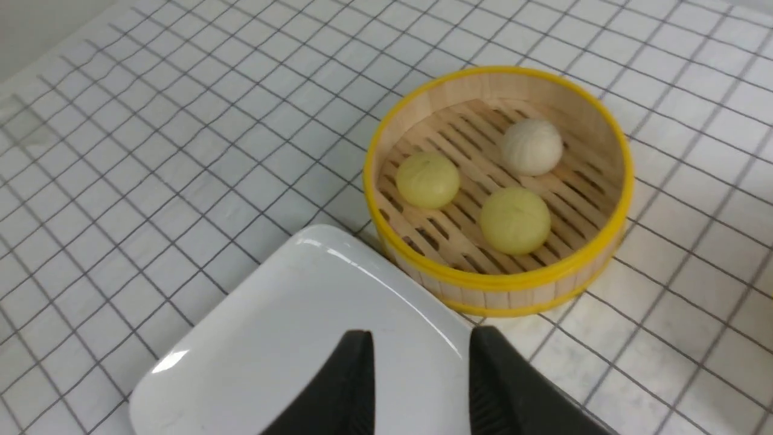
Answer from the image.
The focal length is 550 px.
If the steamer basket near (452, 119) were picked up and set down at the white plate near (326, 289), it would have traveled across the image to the left.
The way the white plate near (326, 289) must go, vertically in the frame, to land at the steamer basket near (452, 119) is up.
